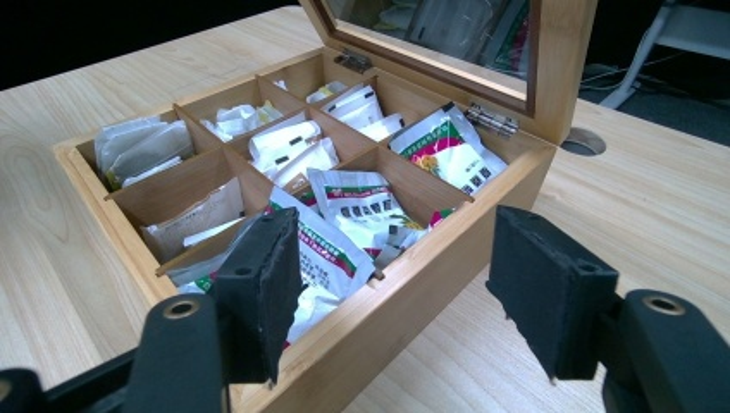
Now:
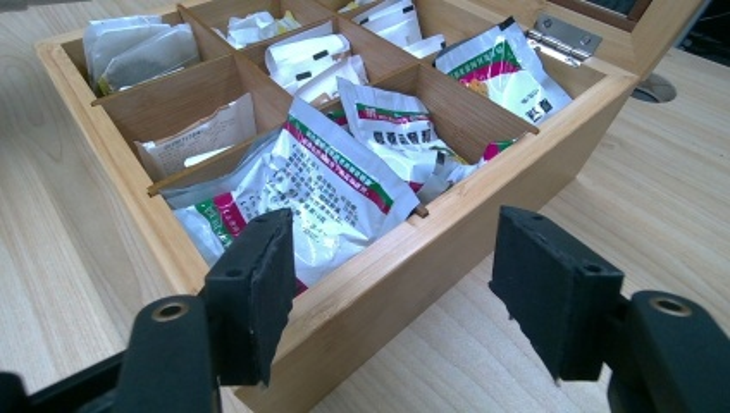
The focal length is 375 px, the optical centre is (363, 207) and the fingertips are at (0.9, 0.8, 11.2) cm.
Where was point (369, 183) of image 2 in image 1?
[337, 253]
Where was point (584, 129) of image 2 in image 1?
[514, 193]
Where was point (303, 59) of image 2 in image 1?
[281, 145]
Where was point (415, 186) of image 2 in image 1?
[375, 253]
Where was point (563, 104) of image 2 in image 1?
[499, 171]
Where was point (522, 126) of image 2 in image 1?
[461, 196]
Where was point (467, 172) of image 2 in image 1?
[418, 237]
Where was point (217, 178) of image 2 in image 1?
[213, 257]
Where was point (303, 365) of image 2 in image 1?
[288, 410]
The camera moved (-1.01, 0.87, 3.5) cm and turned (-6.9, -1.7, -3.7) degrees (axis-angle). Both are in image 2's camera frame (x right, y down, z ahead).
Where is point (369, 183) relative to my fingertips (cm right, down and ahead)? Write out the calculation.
Same point in image 1: (337, 253)
Lens distortion: small
Corrected for the turn = (337, 253) rotated by (6.9, 1.7, 3.7) degrees = (347, 206)
Disparity in y = 206 - 183 = 23 px
Pixels from centre = 206 - 207 = -1 px
Depth = (focal length * move down - pixels from centre * move ahead) / disparity = (375 * 0.87 - (-1) * 3.5) / 23 = (326.25 - (-3.5)) / 23 = 329.75 / 23 = 14.3 cm
Right of the camera = (x - centre x) * depth / focal length = (369 - 363) * 14.3 / 375 = 0.2 cm
Down from the camera = (y - centre y) * depth / focal length = (183 - 207) * 14.3 / 375 = -0.9 cm
From the fingertips = (right, down, depth) - fingertips = (0.2, -0.9, 14.3) - (0.9, 0.8, 11.2) = (-0.7, -1.7, 3.1) cm
Is that point where the fingertips would close? no
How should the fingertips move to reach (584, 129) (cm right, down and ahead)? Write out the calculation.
Same point in image 1: (514, 193)
Lens distortion: small
Corrected for the turn = (514, 193) rotated by (6.9, 1.7, 3.7) degrees = (531, 157)
Disparity in x = 531 - 584 = -53 px
Pixels from centre = 531 - 363 = 168 px
Depth = (focal length * move right - pixels from centre * move ahead) / disparity = (375 * (-1.01) - 168 * 3.5) / (-53) = (-378.75 - 588) / (-53) = -966.75 / (-53) = 18.2 cm
Right of the camera = (x - centre x) * depth / focal length = (584 - 363) * 18.2 / 375 = 10.7 cm
Down from the camera = (y - centre y) * depth / focal length = (129 - 207) * 18.2 / 375 = -3.8 cm
From the fingertips = (right, down, depth) - fingertips = (10.7, -3.8, 18.2) - (0.9, 0.8, 11.2) = (9.8, -4.6, 7.0) cm
Is that point where the fingertips would close? no
